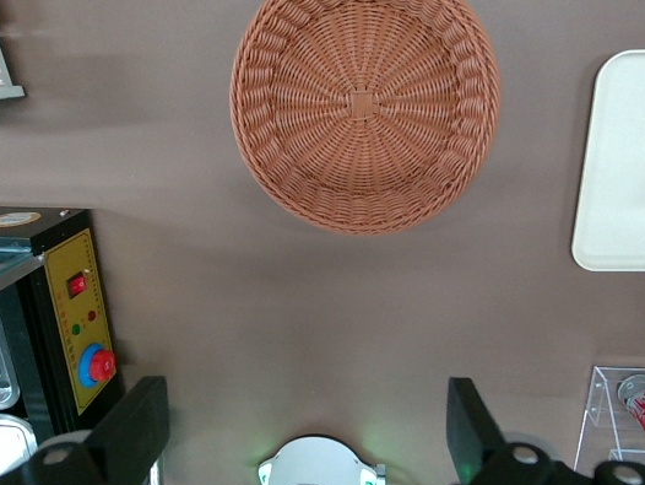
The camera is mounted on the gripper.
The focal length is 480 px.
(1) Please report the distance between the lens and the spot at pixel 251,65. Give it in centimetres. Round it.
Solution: 52 cm
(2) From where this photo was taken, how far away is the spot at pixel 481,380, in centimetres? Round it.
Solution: 68 cm
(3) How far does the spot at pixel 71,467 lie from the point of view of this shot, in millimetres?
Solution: 106 mm
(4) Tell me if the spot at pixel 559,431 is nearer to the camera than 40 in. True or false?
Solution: True
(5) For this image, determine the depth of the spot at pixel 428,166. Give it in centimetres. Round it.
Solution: 57 cm
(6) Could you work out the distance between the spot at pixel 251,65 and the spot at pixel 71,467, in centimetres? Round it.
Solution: 48 cm
